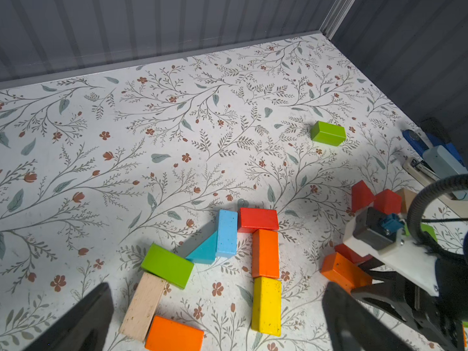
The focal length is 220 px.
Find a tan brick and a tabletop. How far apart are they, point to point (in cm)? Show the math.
Tan brick: pixel (144, 306), depth: about 24.2 cm
Tabletop: pixel (76, 164), depth: about 33.2 cm
Gap across the image: about 20.3 cm
Depth gap = 33.2 - 24.2 = 9.0 cm
Straight-line distance = sqrt(gap across the image^2 + depth gap^2) = sqrt(20.3^2 + 9.0^2) = 22.2 cm
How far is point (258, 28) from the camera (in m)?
0.606
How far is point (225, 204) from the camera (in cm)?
35.2
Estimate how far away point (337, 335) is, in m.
0.084
